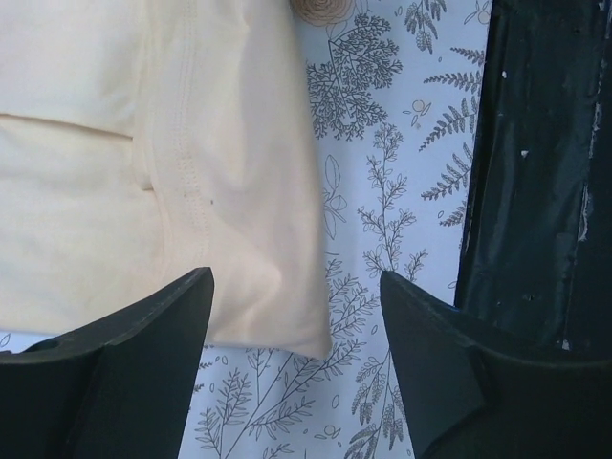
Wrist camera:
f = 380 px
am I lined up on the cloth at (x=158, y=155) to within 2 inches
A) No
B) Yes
A)
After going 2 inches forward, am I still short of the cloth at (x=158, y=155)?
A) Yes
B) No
A)
